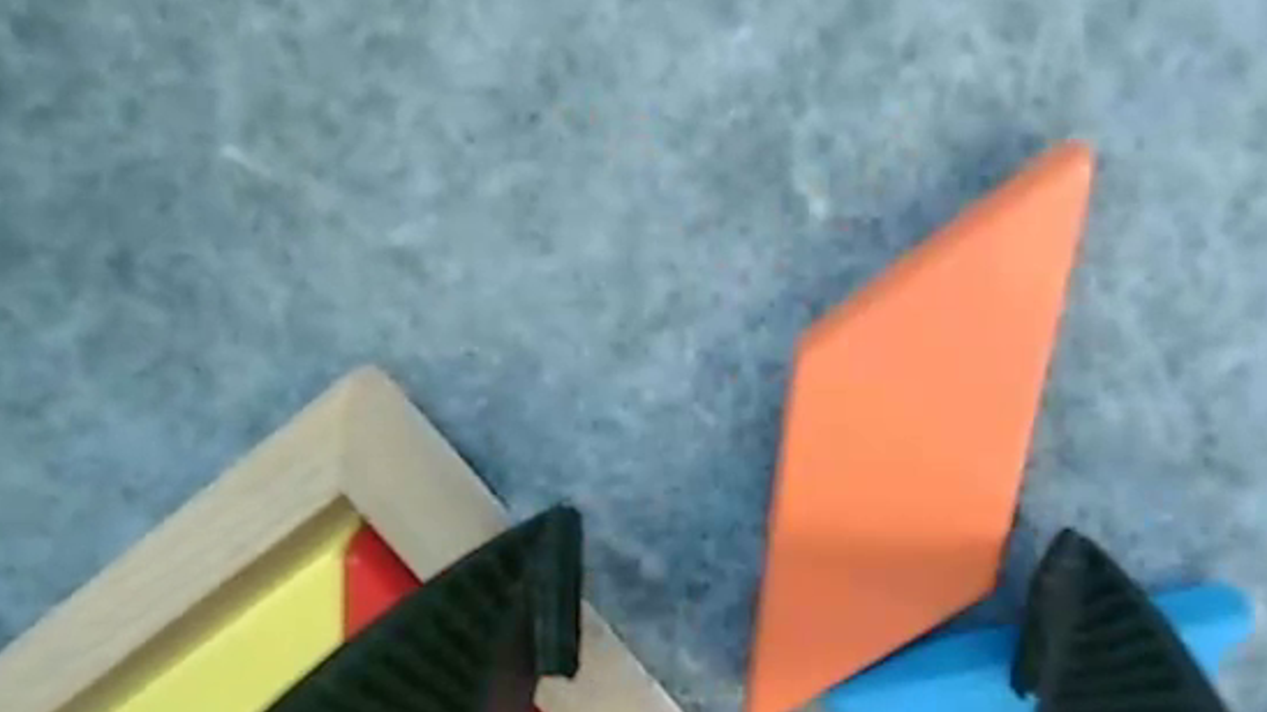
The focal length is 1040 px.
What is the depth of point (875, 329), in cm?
10.4
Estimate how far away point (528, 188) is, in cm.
11.4
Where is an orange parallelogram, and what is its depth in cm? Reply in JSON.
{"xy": [916, 382], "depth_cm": 10.6}
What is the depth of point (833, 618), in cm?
11.6
